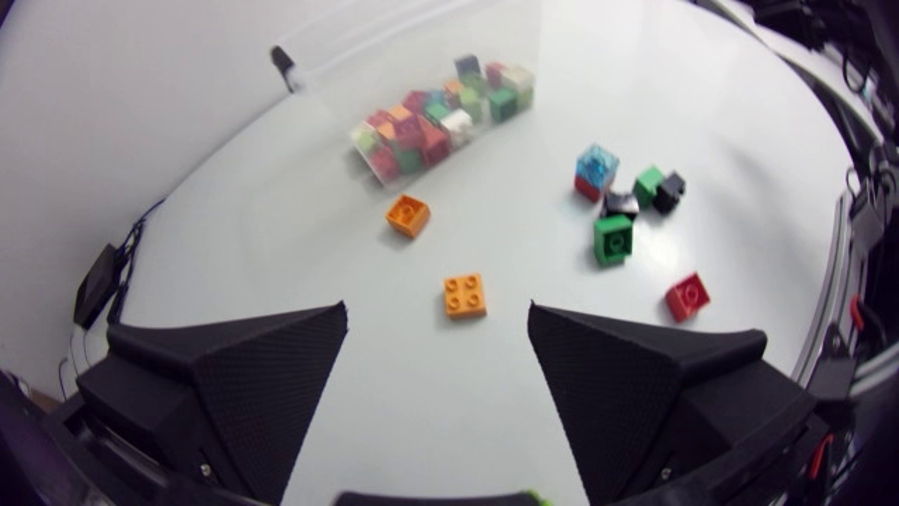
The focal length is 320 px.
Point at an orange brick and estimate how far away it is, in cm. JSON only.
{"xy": [464, 297], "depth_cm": 25.5}
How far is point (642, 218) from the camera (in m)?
0.27
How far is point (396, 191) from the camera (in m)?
0.36
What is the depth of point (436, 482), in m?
0.19
